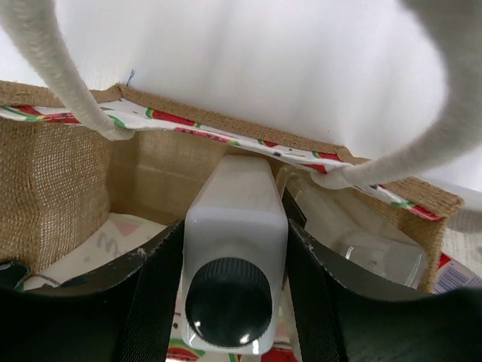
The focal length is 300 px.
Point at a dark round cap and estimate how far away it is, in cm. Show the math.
Pixel: (228, 301)
Endpoints: (228, 258), (228, 347)
Size in the image = 347 - 258 = 89 px
Actual size ~ 3.3 cm
Depth = focal length * actual size / size in the image = 300 * 3.3 / 89 = 11.1 cm
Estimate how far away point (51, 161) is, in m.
0.172
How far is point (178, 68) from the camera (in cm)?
26.2
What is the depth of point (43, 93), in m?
0.150
